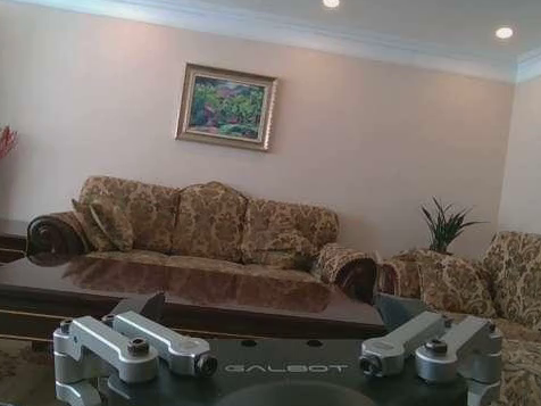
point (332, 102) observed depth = 153.3 in
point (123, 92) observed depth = 143.0 in
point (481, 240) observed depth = 159.8 in
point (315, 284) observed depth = 99.6 in
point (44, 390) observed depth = 73.0 in
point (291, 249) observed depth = 131.3 in
